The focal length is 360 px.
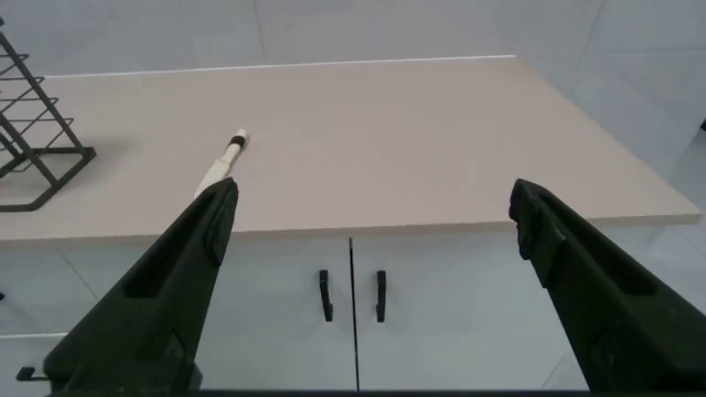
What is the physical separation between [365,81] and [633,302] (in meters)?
0.716

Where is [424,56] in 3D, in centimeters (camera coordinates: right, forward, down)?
(18.1, 88.3, -35.7)

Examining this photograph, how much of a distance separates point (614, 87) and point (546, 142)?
1.966ft

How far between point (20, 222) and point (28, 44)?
0.673 m

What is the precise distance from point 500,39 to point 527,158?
47.6 centimetres

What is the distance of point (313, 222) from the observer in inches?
17.42

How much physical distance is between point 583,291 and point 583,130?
61.4cm

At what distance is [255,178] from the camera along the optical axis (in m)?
0.505

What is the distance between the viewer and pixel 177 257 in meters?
0.087

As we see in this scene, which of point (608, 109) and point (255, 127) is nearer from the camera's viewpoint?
point (255, 127)

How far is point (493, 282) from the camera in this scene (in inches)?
20.30

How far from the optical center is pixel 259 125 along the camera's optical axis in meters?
0.611

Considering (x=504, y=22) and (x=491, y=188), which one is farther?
(x=504, y=22)

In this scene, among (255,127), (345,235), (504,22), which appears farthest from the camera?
(504,22)

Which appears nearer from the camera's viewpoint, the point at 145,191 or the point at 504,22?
the point at 145,191

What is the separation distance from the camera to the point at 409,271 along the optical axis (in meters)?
0.499

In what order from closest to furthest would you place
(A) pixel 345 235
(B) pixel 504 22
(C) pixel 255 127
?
(A) pixel 345 235, (C) pixel 255 127, (B) pixel 504 22

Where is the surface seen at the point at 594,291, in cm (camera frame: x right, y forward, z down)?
(5.5, 8.0, 2.1)

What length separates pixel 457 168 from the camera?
0.514m

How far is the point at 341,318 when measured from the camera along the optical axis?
1.888 feet

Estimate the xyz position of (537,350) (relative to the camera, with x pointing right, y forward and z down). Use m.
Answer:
(0.338, 0.643, 0.271)

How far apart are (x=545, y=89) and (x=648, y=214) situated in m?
0.355

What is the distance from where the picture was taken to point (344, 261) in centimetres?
48.0
